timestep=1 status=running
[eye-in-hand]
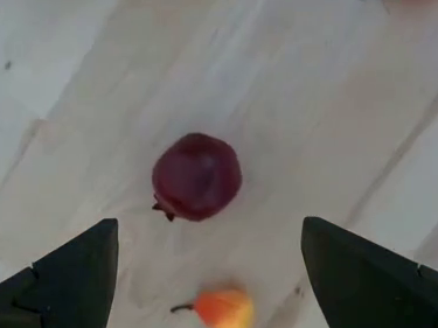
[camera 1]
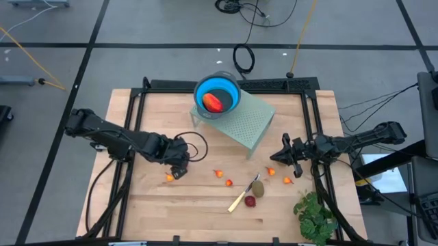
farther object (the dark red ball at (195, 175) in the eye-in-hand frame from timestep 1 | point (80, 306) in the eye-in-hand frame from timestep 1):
The dark red ball at (195, 175) in the eye-in-hand frame from timestep 1
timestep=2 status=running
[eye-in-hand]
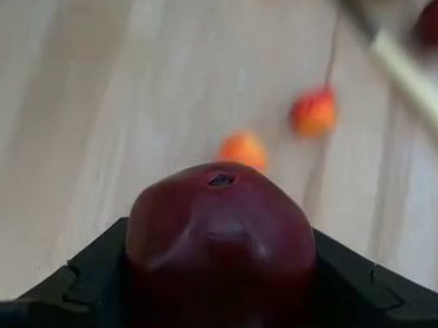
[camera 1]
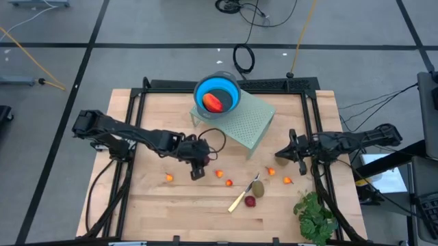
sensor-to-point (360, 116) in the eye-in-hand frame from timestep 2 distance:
0.274 metres
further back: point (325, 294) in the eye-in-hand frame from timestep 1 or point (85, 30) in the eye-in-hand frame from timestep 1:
Point (85, 30) in the eye-in-hand frame from timestep 1
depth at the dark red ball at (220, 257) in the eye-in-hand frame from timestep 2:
0.073 metres
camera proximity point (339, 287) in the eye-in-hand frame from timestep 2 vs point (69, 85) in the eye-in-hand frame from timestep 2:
Point (339, 287) in the eye-in-hand frame from timestep 2
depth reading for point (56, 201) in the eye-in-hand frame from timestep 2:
0.215 metres
